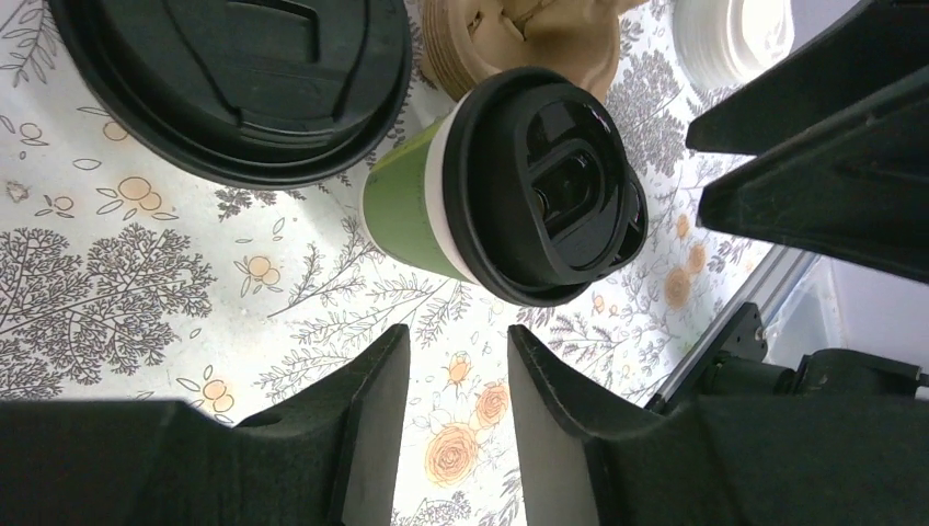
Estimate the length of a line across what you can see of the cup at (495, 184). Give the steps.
Real size ~ 8.3 cm
Opposite edges: (445, 117), (578, 294)
Size in pixels = sqrt((578 - 445)**2 + (294 - 117)**2) = 221 px
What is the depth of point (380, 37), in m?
0.129
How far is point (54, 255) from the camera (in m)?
0.185
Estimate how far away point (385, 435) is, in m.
0.102
